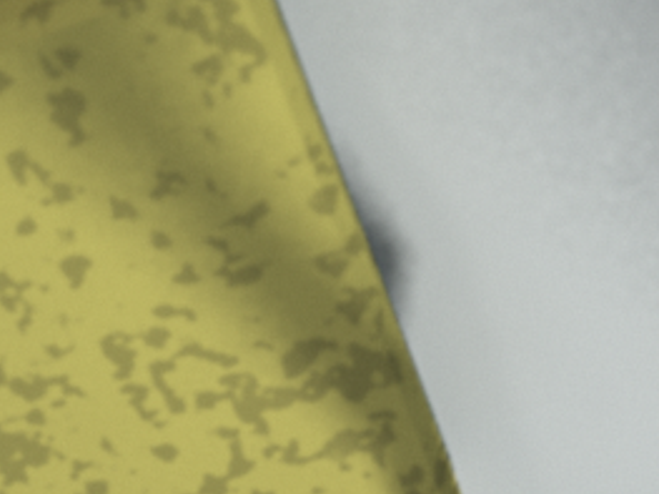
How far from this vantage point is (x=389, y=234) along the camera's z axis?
15.6cm

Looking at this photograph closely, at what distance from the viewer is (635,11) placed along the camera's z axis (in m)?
0.143

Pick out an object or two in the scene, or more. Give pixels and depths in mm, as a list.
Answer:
- sponge (106, 304): 126 mm

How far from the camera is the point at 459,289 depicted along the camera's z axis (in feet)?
0.534

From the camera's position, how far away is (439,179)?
0.153 metres

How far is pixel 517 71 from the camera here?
145 mm

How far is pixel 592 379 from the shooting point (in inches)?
6.88

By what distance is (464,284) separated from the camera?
162 mm
